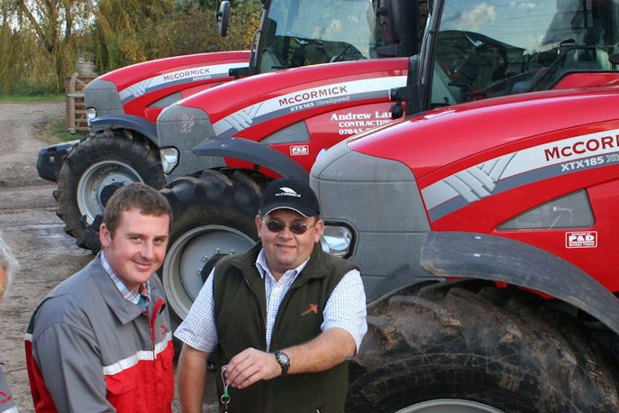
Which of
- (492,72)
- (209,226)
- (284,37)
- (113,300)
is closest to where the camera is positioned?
(113,300)

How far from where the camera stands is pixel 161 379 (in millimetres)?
2615

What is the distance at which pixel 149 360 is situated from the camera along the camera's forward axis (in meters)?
2.58

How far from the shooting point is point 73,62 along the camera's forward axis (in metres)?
27.8

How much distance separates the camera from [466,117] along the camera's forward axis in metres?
3.30

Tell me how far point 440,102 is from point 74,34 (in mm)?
24714

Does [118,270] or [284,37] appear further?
[284,37]

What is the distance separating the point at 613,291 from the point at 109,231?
1.81 meters

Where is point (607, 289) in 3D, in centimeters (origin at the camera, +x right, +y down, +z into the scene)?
(107, 30, 309)

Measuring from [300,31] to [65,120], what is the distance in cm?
1611

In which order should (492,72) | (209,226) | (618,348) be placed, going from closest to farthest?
(618,348)
(492,72)
(209,226)

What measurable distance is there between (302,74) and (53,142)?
14444mm

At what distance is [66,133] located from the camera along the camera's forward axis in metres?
21.1

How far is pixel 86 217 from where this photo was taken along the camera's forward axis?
8609mm

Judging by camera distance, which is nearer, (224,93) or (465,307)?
(465,307)

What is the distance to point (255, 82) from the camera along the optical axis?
22.5ft

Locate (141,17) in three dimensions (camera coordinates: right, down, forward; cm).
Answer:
(-526, -589, 2793)

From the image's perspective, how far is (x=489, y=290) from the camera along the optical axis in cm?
292

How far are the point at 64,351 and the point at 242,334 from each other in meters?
0.52

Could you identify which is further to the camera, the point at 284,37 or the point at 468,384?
the point at 284,37

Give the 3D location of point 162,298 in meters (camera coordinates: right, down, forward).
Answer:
(-0.46, 0.29, 2.74)

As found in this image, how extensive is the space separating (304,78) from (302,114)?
1.02 feet

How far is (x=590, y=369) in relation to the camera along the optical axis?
2718 millimetres
